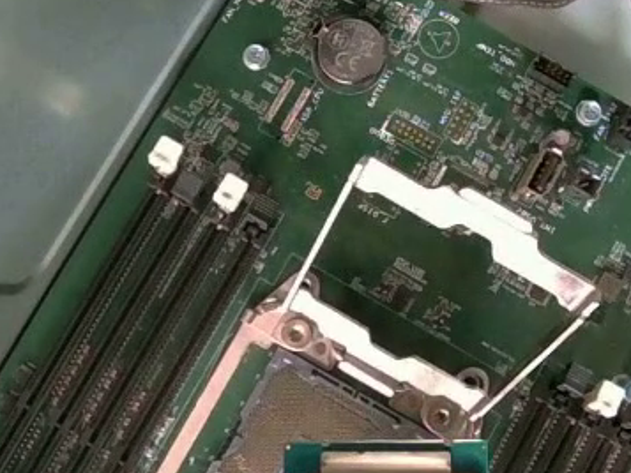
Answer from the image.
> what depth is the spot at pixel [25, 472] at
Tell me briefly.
Maybe 19.5 cm.
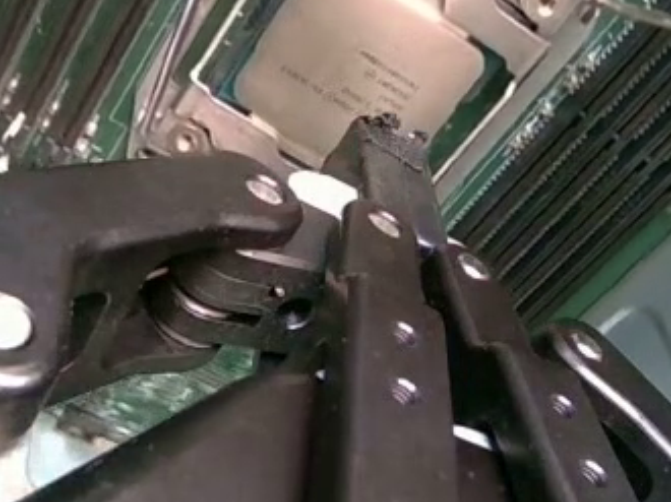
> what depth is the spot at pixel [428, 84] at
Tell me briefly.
Maybe 17.0 cm.
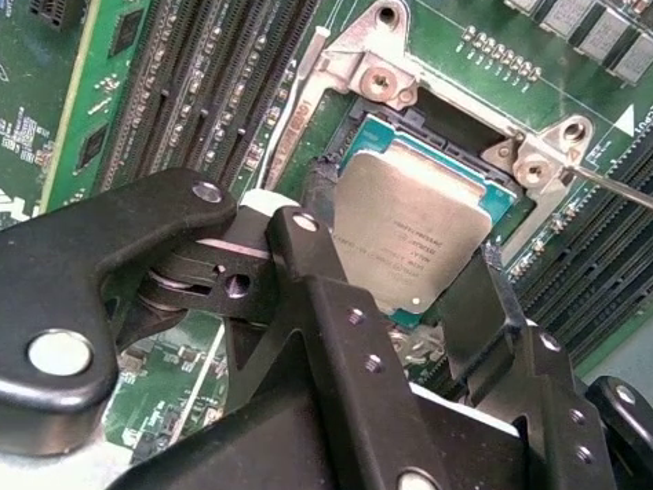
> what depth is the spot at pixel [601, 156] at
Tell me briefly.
Maybe 14.0 cm.
